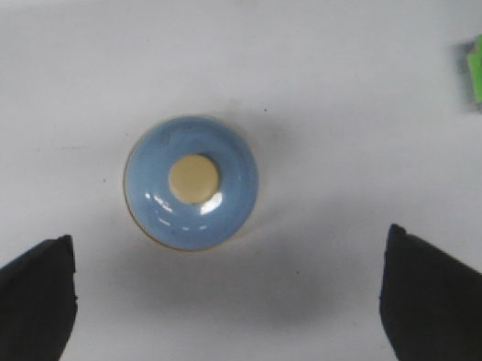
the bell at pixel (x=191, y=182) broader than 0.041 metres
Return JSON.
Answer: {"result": true}
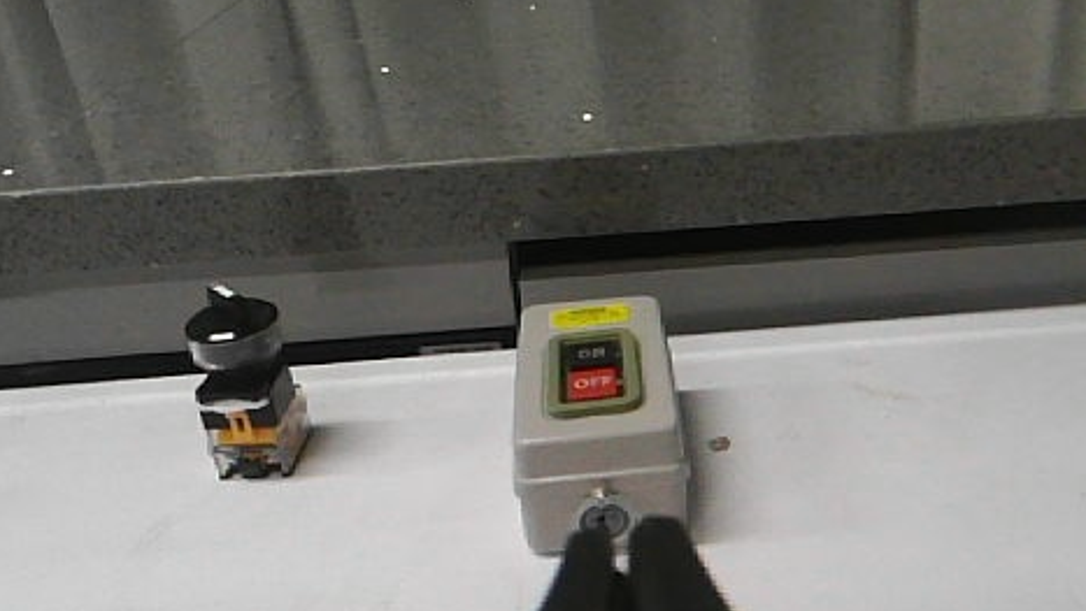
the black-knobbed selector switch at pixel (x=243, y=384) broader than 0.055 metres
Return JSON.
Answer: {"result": false}
